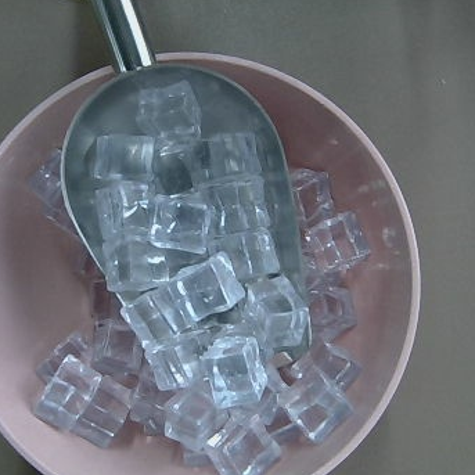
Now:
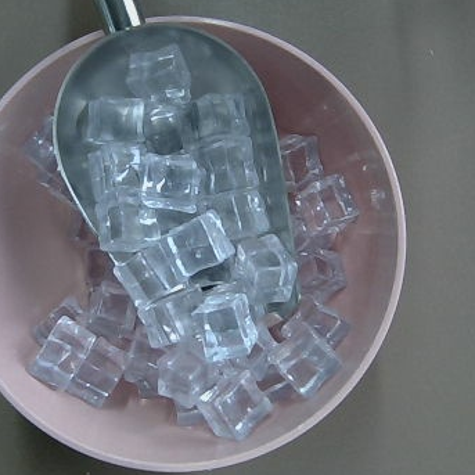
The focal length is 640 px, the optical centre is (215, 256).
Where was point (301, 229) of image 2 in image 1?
[311, 267]
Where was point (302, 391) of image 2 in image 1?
[311, 435]
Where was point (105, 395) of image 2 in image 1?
[111, 435]
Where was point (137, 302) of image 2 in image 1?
[144, 343]
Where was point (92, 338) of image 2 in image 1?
[97, 377]
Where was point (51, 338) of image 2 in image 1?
[56, 379]
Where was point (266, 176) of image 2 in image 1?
[277, 215]
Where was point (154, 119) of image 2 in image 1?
[163, 155]
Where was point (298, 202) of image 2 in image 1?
[308, 238]
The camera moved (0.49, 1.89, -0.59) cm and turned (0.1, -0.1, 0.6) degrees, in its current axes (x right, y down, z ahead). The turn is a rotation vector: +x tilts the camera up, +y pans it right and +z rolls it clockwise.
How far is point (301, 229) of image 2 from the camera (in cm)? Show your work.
Same point in image 1: (311, 267)
Lens distortion: small
Without the rotation = (311, 267) rotated by (-0.1, 0.1, -0.6) degrees = (312, 267)
Shift in y = 267 - 229 = 38 px
Pixels from centre = 267 - 256 = 11 px
Depth = (focal length * move down - pixels from centre * move ahead) / shift = (640 * 1.89 - 11 * (-0.59)) / 38 = (1209.6 - (-6.49)) / 38 = 1216.09 / 38 = 32.0 cm
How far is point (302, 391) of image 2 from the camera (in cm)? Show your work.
Same point in image 1: (311, 435)
Lens distortion: small
Without the rotation = (311, 435) rotated by (-0.1, 0.1, -0.6) degrees = (314, 435)
Shift in y = 435 - 391 = 44 px
Pixels from centre = 435 - 256 = 179 px
Depth = (focal length * move down - pixels from centre * move ahead) / shift = (640 * 1.89 - 179 * (-0.59)) / 44 = (1209.6 - (-105.61)) / 44 = 1315.21 / 44 = 29.9 cm
